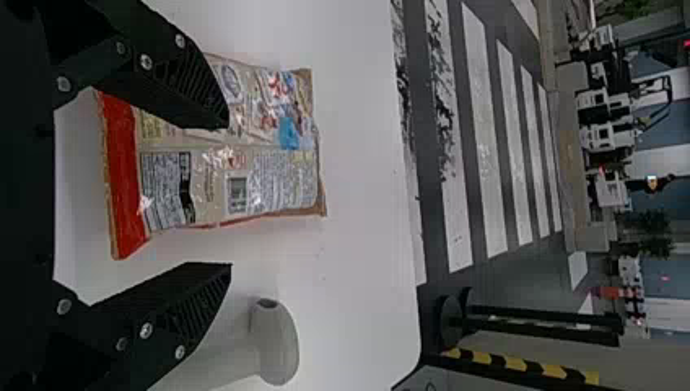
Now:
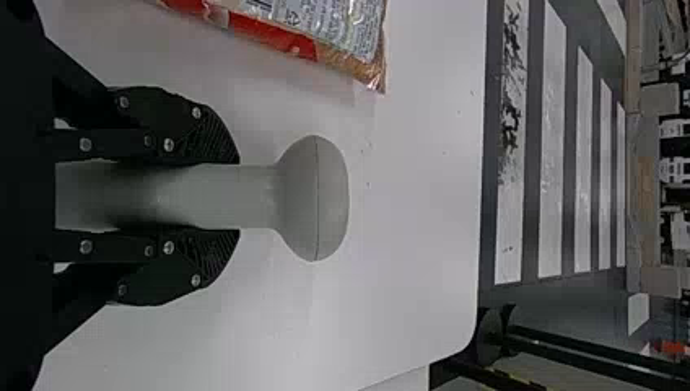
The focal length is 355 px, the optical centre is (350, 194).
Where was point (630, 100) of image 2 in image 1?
[548, 79]
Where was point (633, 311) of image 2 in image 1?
[574, 268]
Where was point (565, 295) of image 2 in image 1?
[513, 268]
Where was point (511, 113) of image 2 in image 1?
[445, 113]
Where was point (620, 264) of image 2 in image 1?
[558, 229]
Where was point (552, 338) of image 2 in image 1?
[505, 311]
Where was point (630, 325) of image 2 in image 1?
[573, 280]
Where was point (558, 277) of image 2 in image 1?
[506, 253]
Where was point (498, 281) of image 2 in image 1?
[453, 269]
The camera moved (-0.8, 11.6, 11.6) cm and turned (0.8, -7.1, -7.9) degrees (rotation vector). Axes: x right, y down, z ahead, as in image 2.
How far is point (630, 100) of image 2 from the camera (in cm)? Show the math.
Same point in image 1: (548, 79)
Lens distortion: small
With the camera's turn undone = (548, 79) rotated by (-0.8, 7.1, 7.9) degrees = (625, 109)
Shift in y = 109 − 100 = 9 px, too small to triangulate
Depth by eye ≈ 501.0 cm
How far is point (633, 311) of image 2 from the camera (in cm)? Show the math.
Same point in image 1: (574, 268)
Lens distortion: small
With the camera's turn undone = (574, 268) rotated by (-0.8, 7.1, 7.9) degrees = (628, 316)
Shift in x = 628 − 633 = -5 px, too small to triangulate
Depth by eye ≈ 530.6 cm
